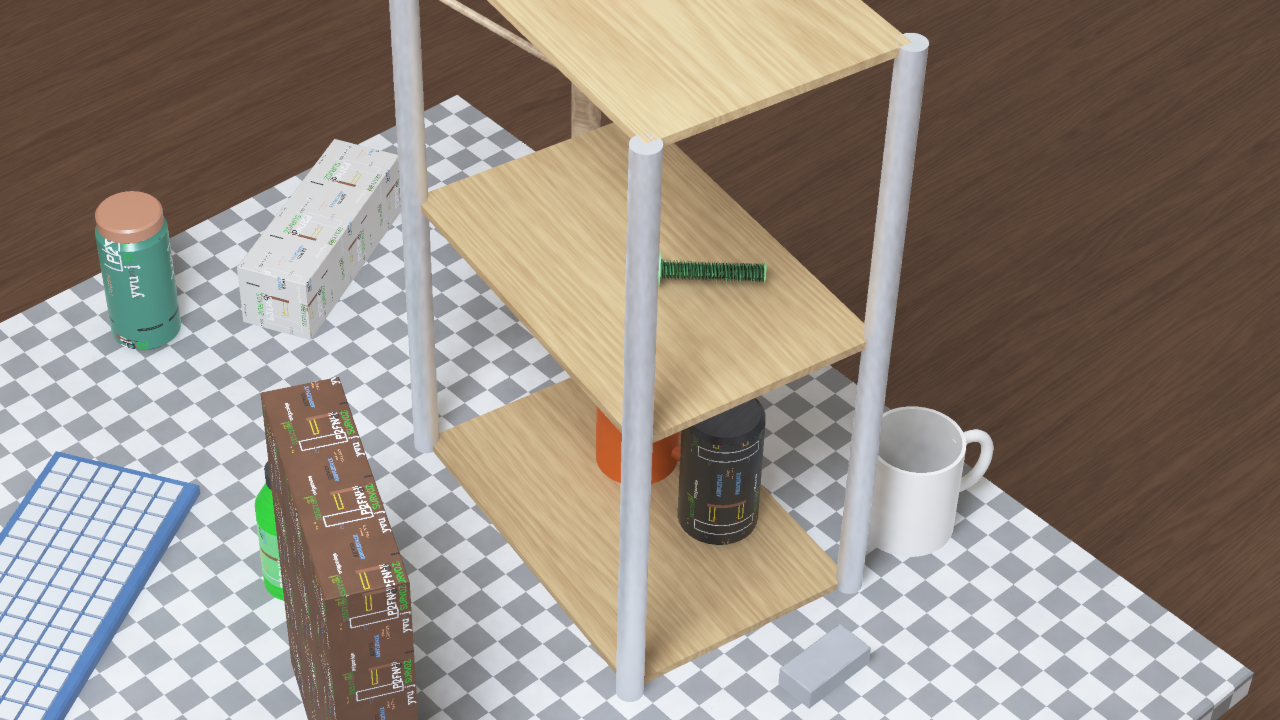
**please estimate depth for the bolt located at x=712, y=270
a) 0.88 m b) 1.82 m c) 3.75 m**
b

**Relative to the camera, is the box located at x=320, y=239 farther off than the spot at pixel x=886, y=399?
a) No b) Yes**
a

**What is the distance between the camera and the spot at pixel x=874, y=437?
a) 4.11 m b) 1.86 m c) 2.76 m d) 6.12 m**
b

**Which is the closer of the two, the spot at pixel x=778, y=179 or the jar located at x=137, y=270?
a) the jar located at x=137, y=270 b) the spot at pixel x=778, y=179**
a

